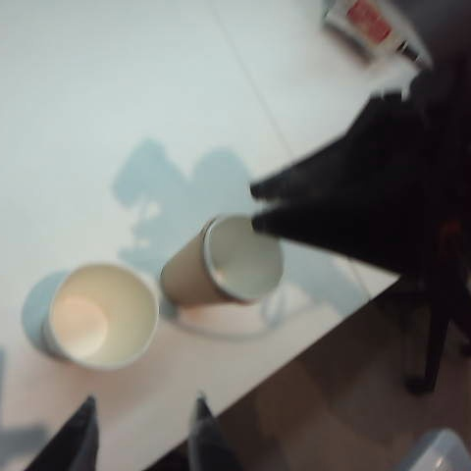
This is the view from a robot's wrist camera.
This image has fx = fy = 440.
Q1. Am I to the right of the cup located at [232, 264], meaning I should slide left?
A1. No

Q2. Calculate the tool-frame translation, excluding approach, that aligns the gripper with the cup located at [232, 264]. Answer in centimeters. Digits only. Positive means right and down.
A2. 4.5, 13.3

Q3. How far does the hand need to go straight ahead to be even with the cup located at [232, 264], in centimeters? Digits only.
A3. 26.9

